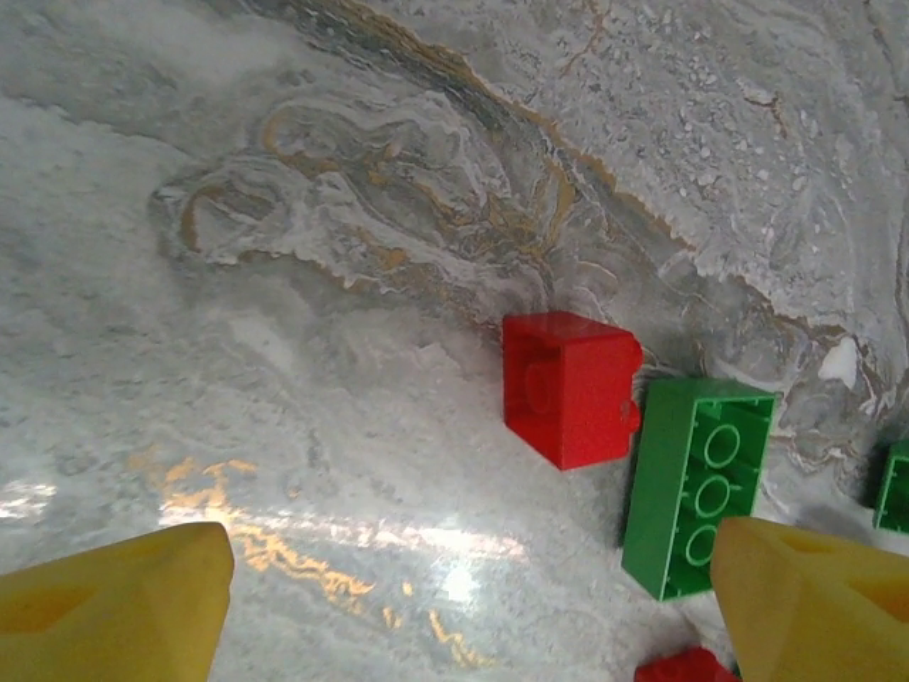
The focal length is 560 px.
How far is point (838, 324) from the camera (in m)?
0.199
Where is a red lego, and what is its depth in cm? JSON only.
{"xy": [573, 365], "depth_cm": 12.5}
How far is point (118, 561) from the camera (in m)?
0.075
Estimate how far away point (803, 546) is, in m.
0.076
